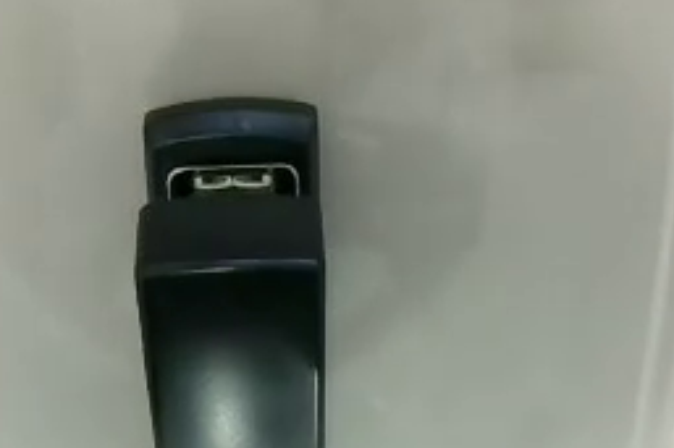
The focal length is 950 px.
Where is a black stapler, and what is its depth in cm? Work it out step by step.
Location: (234, 396)
Opposite edges: (148, 389), (323, 389)
Apparent size = 323 - 148 = 175 px
Physical size ~ 2.7 cm
Distance = focal length * physical size / apparent size = 950 * 2.7 / 175 = 14.7 cm
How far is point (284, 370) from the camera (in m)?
0.145
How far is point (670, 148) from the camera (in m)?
0.182
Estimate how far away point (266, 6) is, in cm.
17.0
